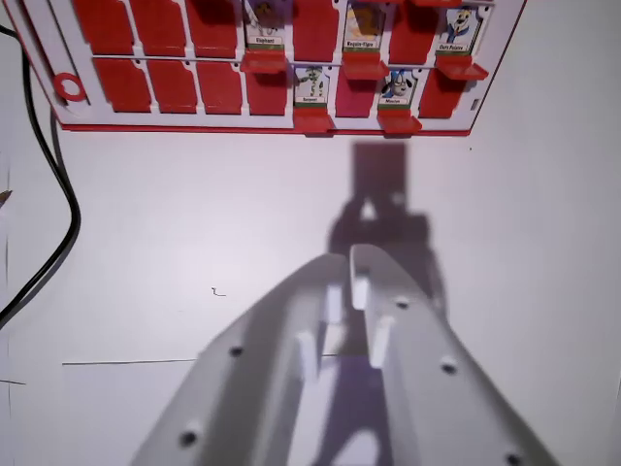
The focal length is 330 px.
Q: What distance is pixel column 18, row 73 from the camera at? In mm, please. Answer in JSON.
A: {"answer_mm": 250}
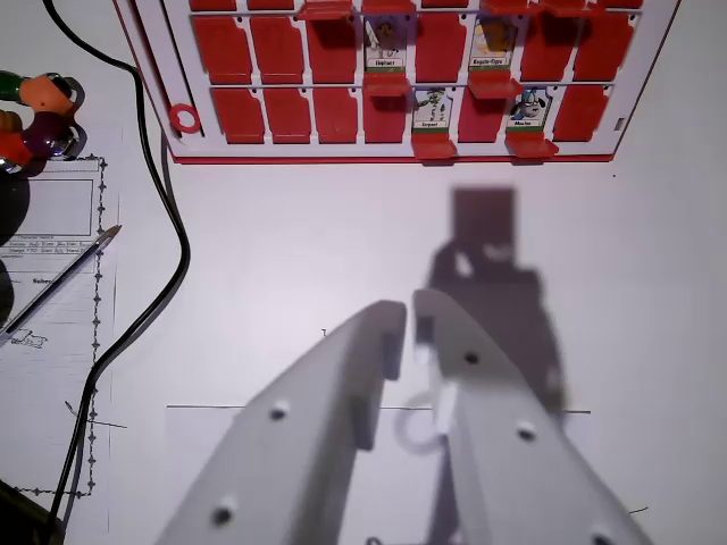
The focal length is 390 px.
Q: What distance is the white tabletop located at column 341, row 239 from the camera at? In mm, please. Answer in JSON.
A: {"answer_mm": 281}
